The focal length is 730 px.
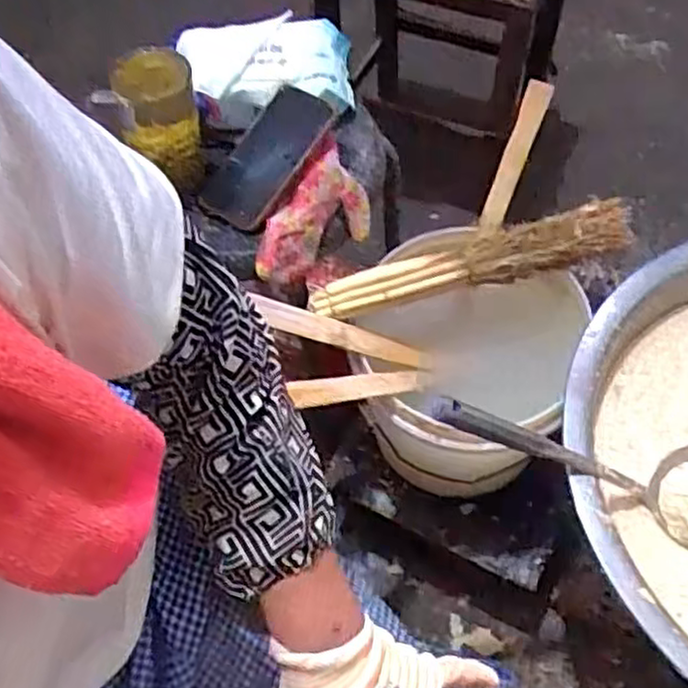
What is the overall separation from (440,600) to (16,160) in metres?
0.871

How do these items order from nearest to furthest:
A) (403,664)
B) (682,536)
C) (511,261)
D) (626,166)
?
(403,664) → (682,536) → (511,261) → (626,166)

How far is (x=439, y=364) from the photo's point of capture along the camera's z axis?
0.831 metres

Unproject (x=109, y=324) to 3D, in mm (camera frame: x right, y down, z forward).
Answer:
(-100, -8, 309)

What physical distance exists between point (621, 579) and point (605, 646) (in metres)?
0.374

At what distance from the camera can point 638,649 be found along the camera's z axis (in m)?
0.912

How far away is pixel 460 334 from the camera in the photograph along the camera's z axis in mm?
824

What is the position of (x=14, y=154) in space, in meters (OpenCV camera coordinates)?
(-0.119, -0.068, 0.261)

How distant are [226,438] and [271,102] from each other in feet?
1.567

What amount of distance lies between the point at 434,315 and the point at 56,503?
61.0cm

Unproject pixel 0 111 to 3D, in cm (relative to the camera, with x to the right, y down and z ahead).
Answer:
(-12.0, -8.1, 25.4)

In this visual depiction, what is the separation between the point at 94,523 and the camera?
276 mm

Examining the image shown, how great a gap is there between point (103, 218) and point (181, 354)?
0.358 feet

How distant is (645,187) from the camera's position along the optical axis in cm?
143.3

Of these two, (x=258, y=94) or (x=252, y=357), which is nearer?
(x=252, y=357)

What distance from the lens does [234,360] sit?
0.418 m

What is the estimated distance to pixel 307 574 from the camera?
0.451 metres

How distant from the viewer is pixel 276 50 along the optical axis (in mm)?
790

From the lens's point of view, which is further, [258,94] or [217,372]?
[258,94]

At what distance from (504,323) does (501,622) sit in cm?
42.8

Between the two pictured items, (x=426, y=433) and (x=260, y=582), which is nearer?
(x=260, y=582)

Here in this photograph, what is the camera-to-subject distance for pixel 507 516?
0.896m

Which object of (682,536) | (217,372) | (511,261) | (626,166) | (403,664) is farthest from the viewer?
(626,166)
